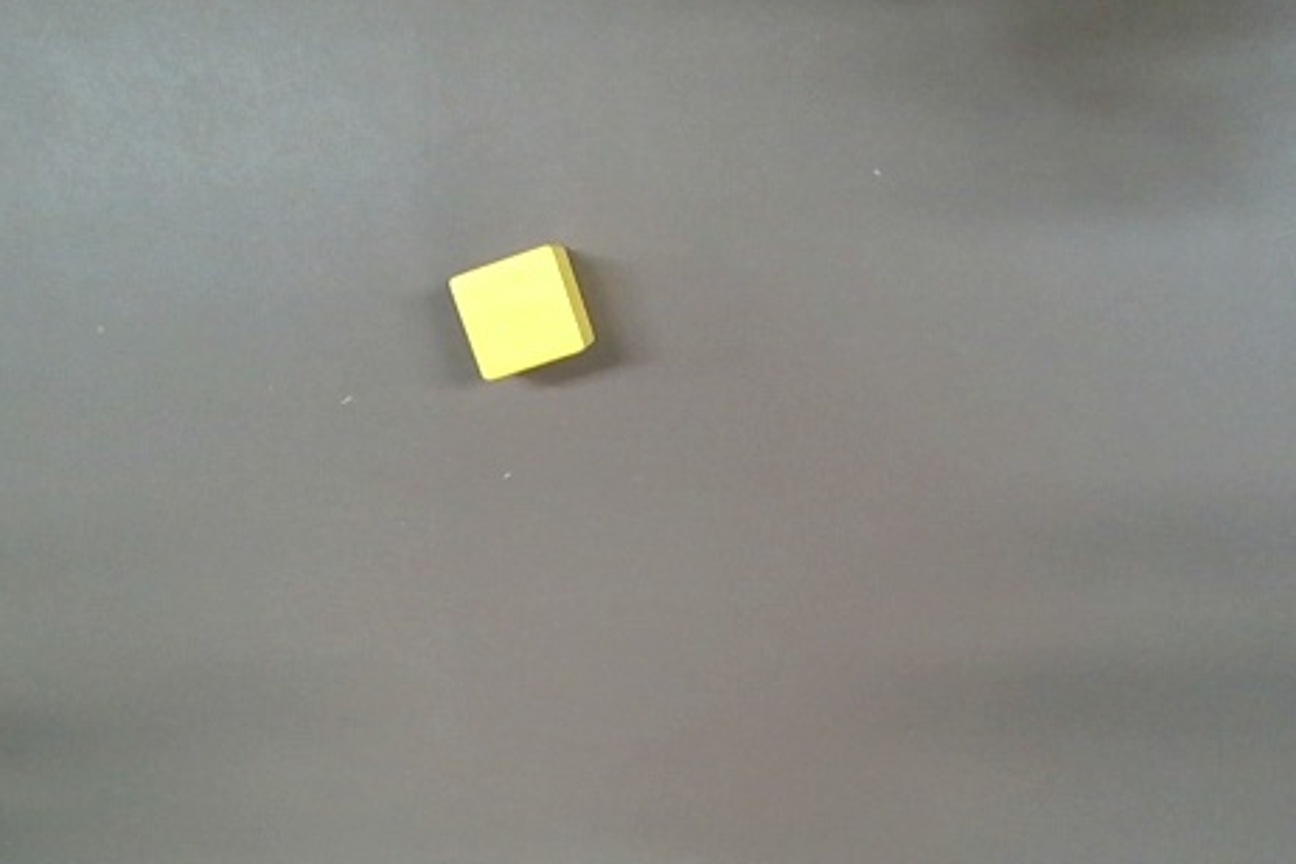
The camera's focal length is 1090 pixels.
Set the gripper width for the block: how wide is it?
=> approximately 2.3 inches
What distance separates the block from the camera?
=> approximately 19.4 inches
